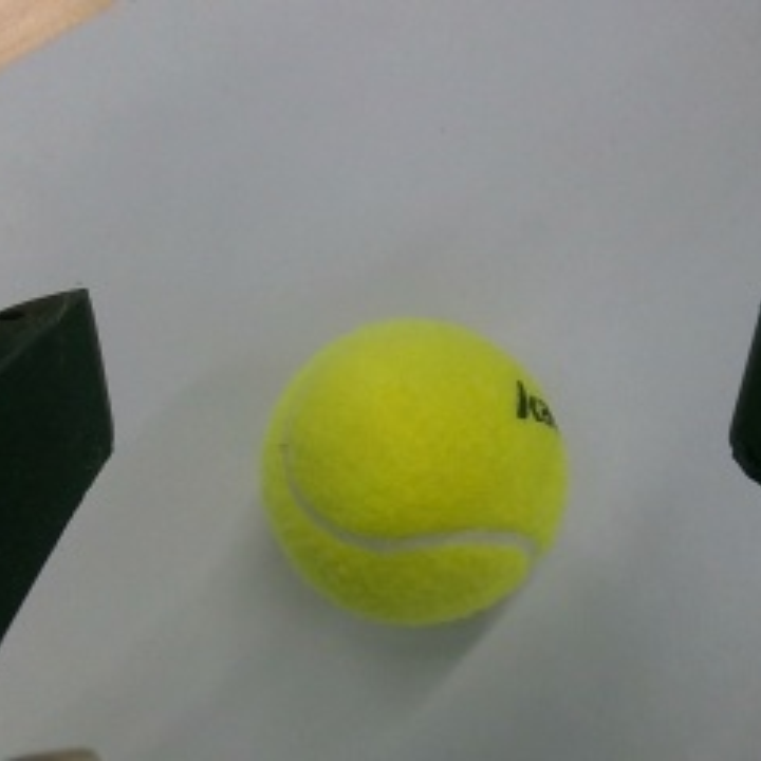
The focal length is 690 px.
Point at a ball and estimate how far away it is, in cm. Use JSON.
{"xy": [413, 470], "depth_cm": 12.3}
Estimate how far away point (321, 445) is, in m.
0.129
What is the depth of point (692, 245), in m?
0.216
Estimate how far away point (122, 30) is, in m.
0.232
